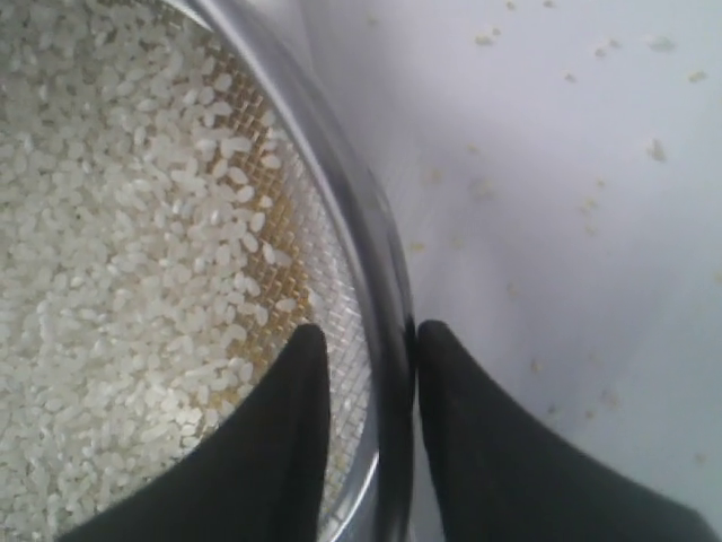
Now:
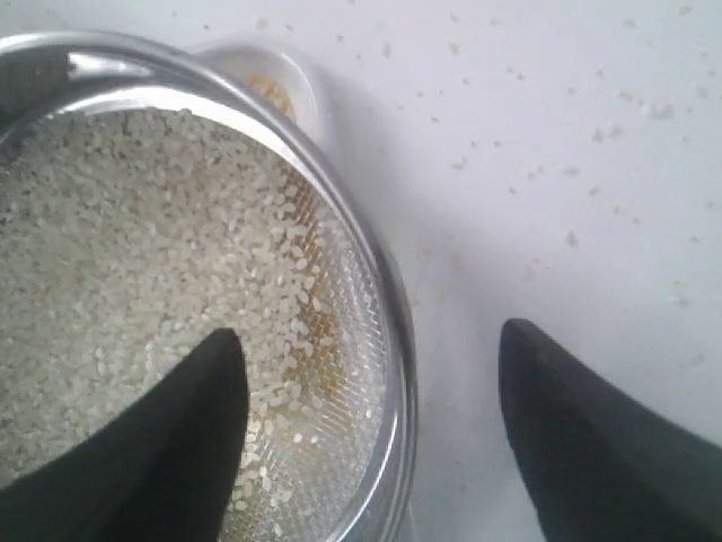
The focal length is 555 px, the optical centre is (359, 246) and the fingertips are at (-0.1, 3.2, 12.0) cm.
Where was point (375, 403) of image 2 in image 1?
[356, 391]
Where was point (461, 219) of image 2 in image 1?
[488, 123]
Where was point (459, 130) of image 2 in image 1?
out of view
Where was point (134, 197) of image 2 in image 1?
[1, 94]
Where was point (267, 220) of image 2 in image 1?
[190, 129]
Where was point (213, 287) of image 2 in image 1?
[120, 227]
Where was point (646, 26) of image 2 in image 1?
out of view
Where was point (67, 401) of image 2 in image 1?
out of view
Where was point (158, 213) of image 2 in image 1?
[33, 119]
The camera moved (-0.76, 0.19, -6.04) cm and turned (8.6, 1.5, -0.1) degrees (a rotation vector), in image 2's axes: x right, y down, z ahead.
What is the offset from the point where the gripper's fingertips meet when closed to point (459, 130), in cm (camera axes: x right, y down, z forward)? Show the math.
In image 1: out of view, so can't triangulate
Estimated depth ≈ 19.2 cm
Right of the camera = (x - centre x) × depth / focal length = (459 - 359) × 19.2 / 555 = 3.5 cm
Down from the camera = (y - centre y) × depth / focal length = (130 - 246) × 19.2 / 555 = -4.0 cm
From the fingertips = (right, down, depth) - fingertips = (3.5, -4.0, 19.2) - (-0.1, 3.2, 12.0) = (3.6, -7.2, 7.2) cm
Between the fingers? no
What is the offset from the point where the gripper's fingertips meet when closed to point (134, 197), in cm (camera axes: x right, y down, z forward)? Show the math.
In image 1: (1, 94)
Lens distortion: small
Corrected for the turn = (1, 94) rotated by (-8.6, -1.5, 0.1) degrees = (-9, 178)
Parallax in x = -9 - 134 = -143 px
Pixels from centre = -9 - 359 = -368 px
Depth = (focal length × move right - pixels from centre × move ahead) / parallax = (555 × (-0.76) - (-368) × (-6.04)) / (-143) = (-421.8 - 2222.72) / (-143) = -2644.52 / (-143) = 18.5 cm
Right of the camera = (x - centre x) × depth / focal length = (134 - 359) × 18.5 / 555 = -7.5 cm
Down from the camera = (y - centre y) × depth / focal length = (197 - 246) × 18.5 / 555 = -1.6 cm
From the fingertips = (right, down, depth) - fingertips = (-7.5, -1.6, 18.5) - (-0.1, 3.2, 12.0) = (-7.4, -4.8, 6.5) cm
Between the fingers? no
